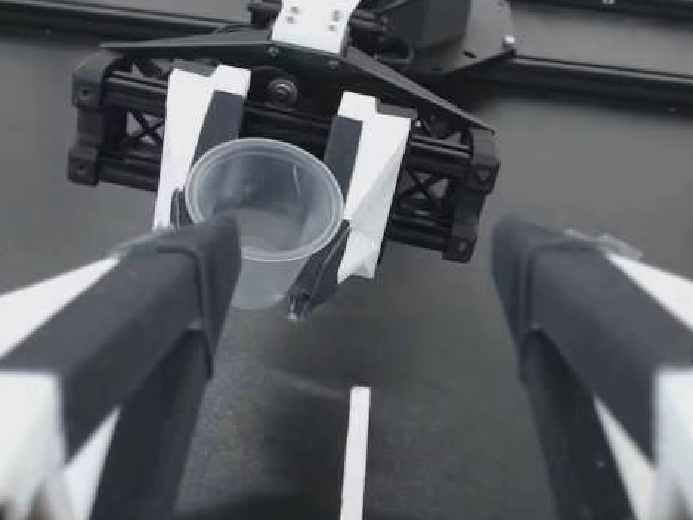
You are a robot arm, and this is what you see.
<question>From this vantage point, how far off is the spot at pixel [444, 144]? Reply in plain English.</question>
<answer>The spot at pixel [444, 144] lies at roughly 0.335 meters from the camera.</answer>
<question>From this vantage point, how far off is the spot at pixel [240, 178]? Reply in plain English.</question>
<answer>The spot at pixel [240, 178] lies at roughly 0.277 meters from the camera.</answer>
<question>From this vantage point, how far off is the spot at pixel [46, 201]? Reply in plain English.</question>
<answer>The spot at pixel [46, 201] lies at roughly 0.542 meters from the camera.</answer>
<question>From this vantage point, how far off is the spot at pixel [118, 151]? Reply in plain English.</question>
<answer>The spot at pixel [118, 151] lies at roughly 0.348 meters from the camera.</answer>
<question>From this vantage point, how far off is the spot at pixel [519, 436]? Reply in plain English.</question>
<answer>The spot at pixel [519, 436] lies at roughly 0.436 meters from the camera.</answer>
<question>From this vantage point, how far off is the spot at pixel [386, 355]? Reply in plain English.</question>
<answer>The spot at pixel [386, 355] lies at roughly 0.471 meters from the camera.</answer>
